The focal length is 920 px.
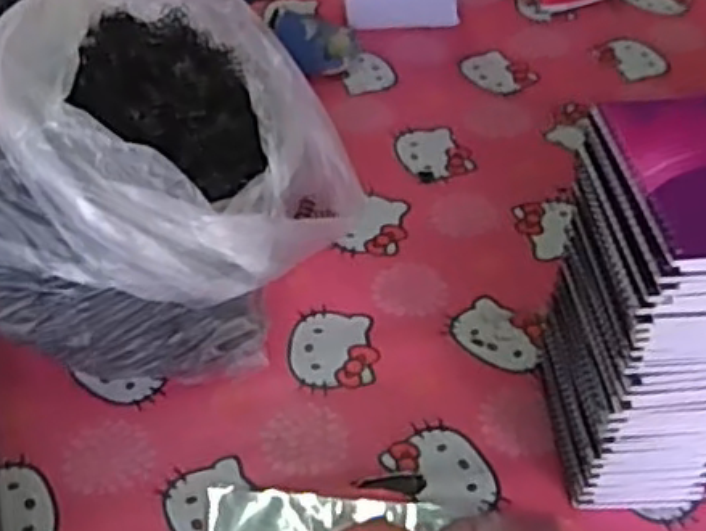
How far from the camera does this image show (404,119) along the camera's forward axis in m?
1.002

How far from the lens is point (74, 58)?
68.5 centimetres

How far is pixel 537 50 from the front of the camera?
1099 millimetres

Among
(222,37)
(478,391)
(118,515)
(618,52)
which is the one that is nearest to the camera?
(118,515)

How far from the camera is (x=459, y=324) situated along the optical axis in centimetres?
80.7

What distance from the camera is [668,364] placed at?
56.4 centimetres

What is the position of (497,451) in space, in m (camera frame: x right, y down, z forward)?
(0.112, 0.143, 0.722)

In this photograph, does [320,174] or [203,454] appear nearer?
[203,454]

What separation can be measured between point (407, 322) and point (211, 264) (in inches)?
7.46

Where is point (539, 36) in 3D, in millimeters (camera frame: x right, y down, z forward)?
(229, -282, 1119)

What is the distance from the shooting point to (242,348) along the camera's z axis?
75.7 cm

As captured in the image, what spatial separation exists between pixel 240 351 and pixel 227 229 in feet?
0.359

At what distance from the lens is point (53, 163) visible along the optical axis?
25.63 inches

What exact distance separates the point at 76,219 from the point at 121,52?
177 millimetres

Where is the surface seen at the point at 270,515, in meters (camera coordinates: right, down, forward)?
(-0.060, 0.183, 0.684)

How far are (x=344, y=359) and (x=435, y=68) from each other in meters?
0.443

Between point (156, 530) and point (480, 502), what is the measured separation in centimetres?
23.6

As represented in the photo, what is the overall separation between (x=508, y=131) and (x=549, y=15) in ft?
0.798

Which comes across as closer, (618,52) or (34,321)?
(34,321)

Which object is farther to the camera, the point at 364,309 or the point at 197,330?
the point at 364,309

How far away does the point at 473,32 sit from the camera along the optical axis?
1114 mm

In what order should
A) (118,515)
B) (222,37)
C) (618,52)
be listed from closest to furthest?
(118,515) < (222,37) < (618,52)

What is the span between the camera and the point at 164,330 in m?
0.730
